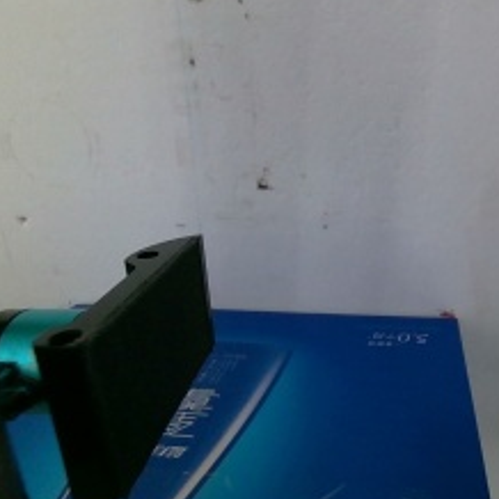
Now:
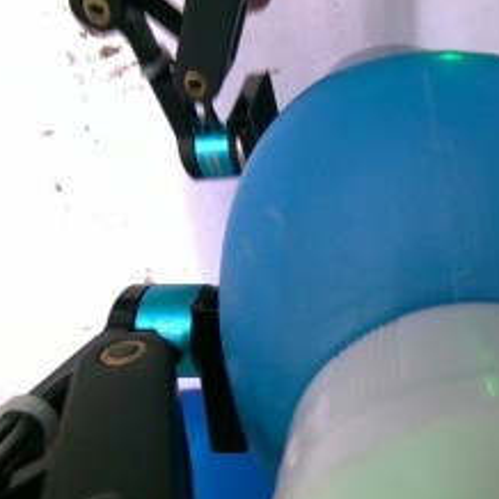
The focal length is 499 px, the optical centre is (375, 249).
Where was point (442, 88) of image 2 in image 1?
moved
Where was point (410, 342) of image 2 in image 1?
out of view
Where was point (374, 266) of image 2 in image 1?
out of view
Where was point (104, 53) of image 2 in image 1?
out of view
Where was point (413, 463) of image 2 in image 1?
out of view
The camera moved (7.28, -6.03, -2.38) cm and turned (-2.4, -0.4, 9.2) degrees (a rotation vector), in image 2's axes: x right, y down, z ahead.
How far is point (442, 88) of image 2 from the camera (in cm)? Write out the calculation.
In image 1: it moved, so can't triangulate
Depth by eye ~ 8.5 cm
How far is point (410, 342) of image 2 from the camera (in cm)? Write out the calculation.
In image 1: out of view, so can't triangulate
Depth by eye ~ 6.8 cm
